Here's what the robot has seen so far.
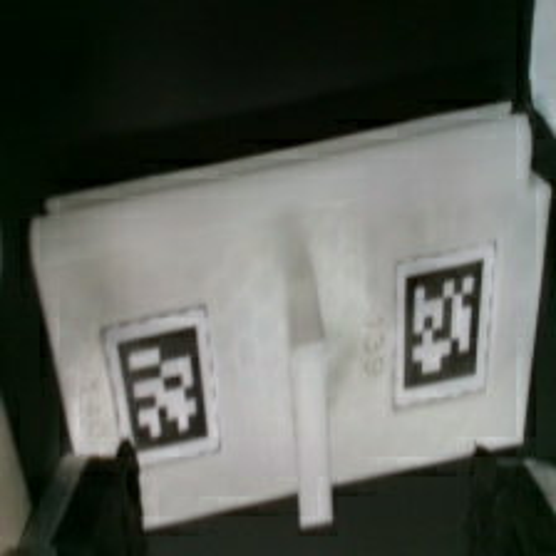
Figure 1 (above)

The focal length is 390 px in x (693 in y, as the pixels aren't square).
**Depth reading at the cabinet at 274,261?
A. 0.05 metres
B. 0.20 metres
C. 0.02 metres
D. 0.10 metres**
D.

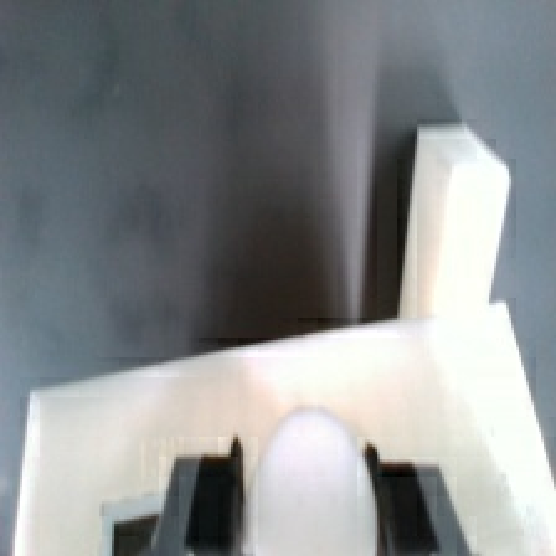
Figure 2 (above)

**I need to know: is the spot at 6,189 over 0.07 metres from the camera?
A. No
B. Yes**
B.

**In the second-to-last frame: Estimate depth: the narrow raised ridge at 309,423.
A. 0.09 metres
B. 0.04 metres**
A.

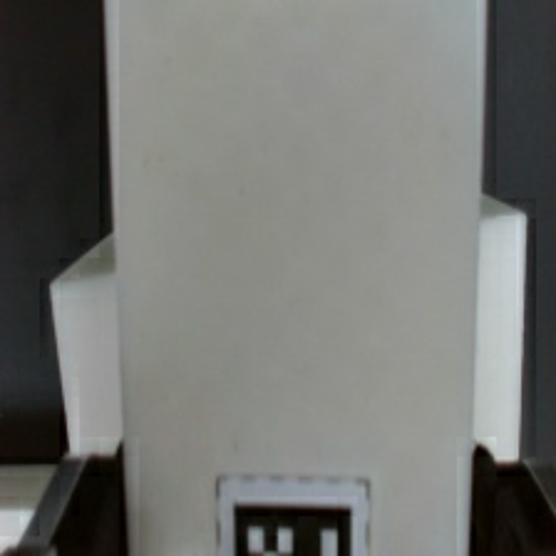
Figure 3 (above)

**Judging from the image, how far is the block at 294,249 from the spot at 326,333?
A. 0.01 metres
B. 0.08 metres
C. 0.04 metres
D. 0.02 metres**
A.

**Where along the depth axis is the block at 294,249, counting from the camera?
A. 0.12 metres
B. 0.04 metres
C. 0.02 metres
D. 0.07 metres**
D.

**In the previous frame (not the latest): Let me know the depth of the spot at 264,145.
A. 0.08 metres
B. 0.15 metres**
B.

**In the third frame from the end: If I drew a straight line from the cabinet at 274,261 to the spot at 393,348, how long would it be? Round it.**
0.04 metres

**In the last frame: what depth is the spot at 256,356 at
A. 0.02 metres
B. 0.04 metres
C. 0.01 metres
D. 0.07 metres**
D.

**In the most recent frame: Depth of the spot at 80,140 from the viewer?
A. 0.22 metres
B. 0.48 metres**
A.

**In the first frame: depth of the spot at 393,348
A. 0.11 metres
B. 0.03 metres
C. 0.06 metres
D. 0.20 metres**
A.

